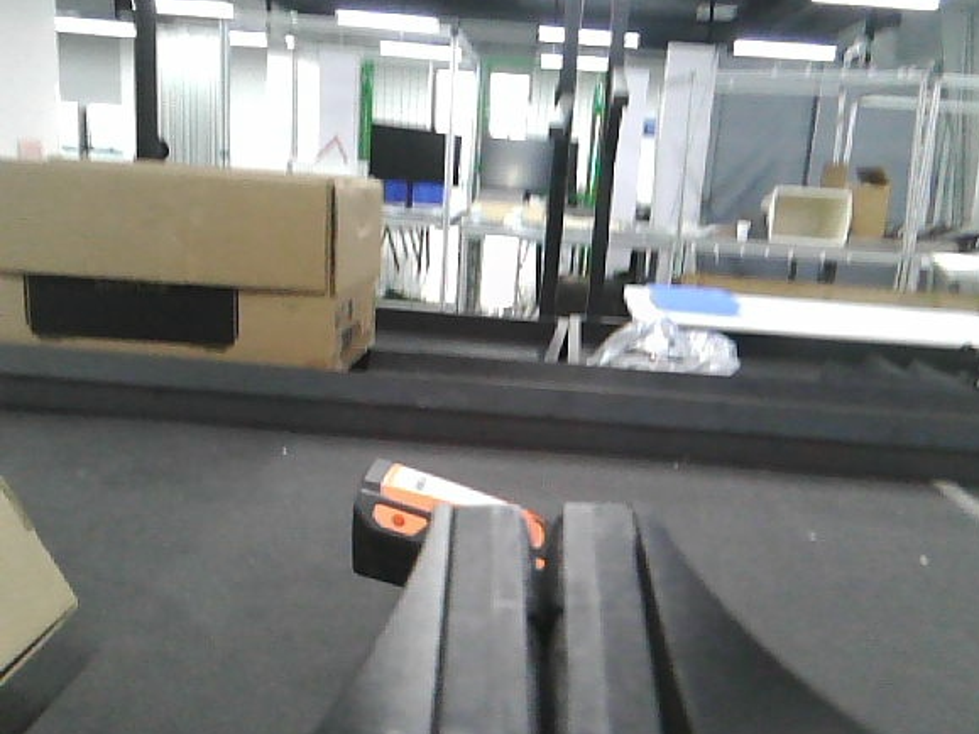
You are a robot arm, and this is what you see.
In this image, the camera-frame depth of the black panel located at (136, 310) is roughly one thousand sixteen millimetres.
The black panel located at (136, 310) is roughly seventy-one millimetres across.
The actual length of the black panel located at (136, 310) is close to two hundred forty-five millimetres.
